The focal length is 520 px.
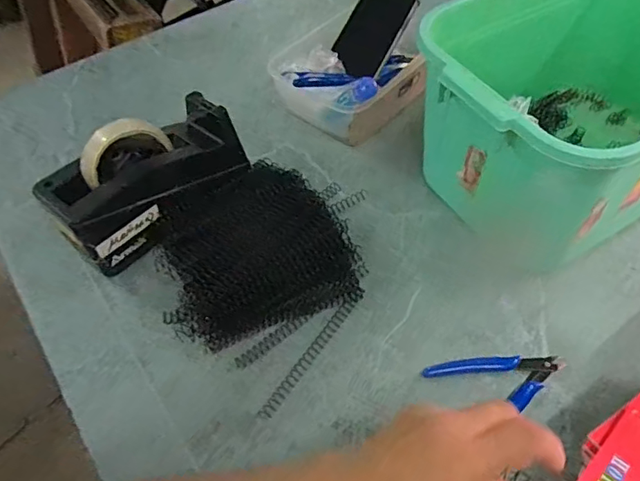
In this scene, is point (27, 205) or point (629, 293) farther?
point (27, 205)

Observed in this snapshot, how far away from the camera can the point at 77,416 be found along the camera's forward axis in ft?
1.600

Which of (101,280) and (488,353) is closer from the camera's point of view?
(488,353)

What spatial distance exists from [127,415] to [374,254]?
0.279 metres

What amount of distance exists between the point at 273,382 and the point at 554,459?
0.270m

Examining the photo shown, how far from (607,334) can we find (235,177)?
43.0 centimetres

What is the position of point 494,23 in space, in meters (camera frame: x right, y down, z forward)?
(0.192, -0.238, 0.554)

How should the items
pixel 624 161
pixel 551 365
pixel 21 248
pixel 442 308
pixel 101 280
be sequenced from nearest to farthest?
pixel 624 161 < pixel 551 365 < pixel 442 308 < pixel 101 280 < pixel 21 248

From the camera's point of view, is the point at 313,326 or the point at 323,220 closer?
the point at 313,326

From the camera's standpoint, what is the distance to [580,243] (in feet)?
1.587

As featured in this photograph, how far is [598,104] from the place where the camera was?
66.9 centimetres

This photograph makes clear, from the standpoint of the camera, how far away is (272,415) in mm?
463

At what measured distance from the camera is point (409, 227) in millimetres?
575

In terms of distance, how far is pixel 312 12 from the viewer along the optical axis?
880 mm

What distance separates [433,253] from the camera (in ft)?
1.812

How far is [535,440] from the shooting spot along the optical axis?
268mm

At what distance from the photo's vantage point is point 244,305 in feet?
1.700

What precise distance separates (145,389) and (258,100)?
0.419m

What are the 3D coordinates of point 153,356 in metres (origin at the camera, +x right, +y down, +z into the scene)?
(-0.159, 0.111, 0.512)

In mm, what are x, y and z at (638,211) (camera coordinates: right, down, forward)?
(344, -31, 532)

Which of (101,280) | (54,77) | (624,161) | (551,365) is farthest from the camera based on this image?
(54,77)

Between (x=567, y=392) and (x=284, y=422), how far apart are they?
9.99 inches

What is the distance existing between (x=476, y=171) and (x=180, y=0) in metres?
1.399
